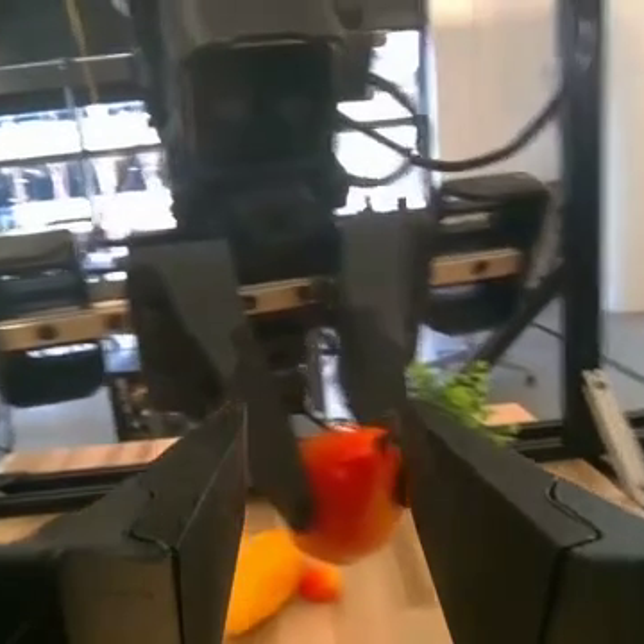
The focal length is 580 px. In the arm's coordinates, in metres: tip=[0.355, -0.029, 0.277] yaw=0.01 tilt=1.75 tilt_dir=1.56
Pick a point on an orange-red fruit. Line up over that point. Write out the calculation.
Orange-red fruit: pixel (351, 458)
Going straight down, the gripper lands at: (340, 490)
Offset right in the picture ~ 0.003 m
Offset up in the picture ~ 0.005 m
Picture right, in the arm's axes = (cos(yaw), sin(yaw)) = (cos(0.01), sin(0.01)) = (1.000, 0.010)
Picture up, in the arm's axes = (-sin(yaw), cos(yaw)) = (-0.010, 1.000)
Move = offset right * picture right + offset up * picture up = 0.003 * (1.000, 0.010) + 0.005 * (-0.010, 1.000) = (0.003, 0.005) m
New position = tip + move = (0.355, -0.029) + (0.003, 0.005) = (0.358, -0.024) m
Length of the move = sqrt(0.003**2 + 0.005**2) = 0.006 m
Lined up before the move (within 0.02 m)? 0.006 < 0.02, so yes
